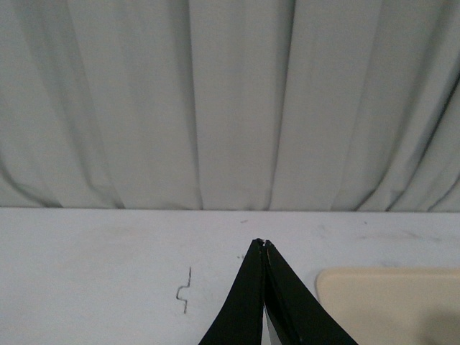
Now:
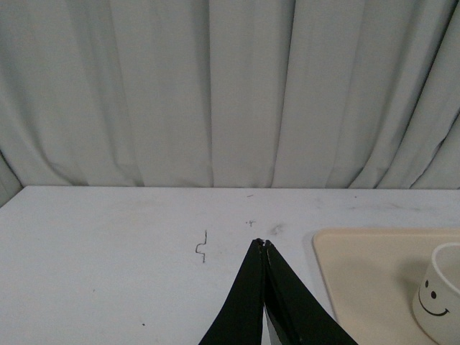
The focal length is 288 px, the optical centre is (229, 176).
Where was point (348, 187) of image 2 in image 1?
[357, 210]
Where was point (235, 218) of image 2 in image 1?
[225, 251]
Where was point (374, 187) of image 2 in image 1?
[387, 209]
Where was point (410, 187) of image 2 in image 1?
[430, 210]
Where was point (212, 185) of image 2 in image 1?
[201, 207]
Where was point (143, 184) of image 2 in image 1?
[123, 206]
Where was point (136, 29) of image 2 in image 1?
[99, 31]
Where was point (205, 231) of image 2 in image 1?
[190, 268]
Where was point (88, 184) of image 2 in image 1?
[61, 205]
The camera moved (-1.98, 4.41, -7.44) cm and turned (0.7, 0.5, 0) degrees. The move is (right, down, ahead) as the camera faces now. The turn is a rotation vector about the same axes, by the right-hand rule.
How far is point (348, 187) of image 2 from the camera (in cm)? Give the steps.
Same point in image 1: (357, 210)
Lens distortion: small
Corrected for the turn = (357, 210) rotated by (-0.7, -0.5, 0) degrees = (354, 213)
Parallax in y = 213 − 187 = 26 px
Pixels from centre = 213 − 176 = 37 px
Depth = (focal length × move down − pixels from centre × move ahead) / parallax = (288 × 4.41 − 37 × (-7.44)) / 26 = (1270.08 − (-275.28)) / 26 = 1545.36 / 26 = 59.4 cm
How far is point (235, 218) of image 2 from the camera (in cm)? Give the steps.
Same point in image 1: (225, 251)
Lens distortion: small
Corrected for the turn = (225, 251) rotated by (-0.7, -0.5, 0) degrees = (222, 255)
Parallax in y = 255 − 218 = 37 px
Pixels from centre = 255 − 176 = 79 px
Depth = (focal length × move down − pixels from centre × move ahead) / parallax = (288 × 4.41 − 79 × (-7.44)) / 37 = (1270.08 − (-587.76)) / 37 = 1857.84 / 37 = 50.2 cm
